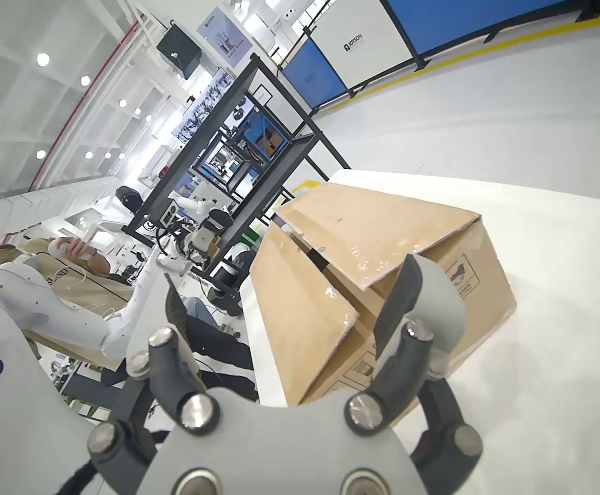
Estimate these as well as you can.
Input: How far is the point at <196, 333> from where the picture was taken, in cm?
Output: around 116.8 cm
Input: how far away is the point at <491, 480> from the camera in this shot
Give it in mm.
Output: around 188 mm
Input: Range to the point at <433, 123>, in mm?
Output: around 1617 mm
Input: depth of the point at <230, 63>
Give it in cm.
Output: around 315.7 cm
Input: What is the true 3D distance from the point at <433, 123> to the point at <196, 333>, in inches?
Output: around 83.9 in
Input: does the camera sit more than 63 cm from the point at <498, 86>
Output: yes
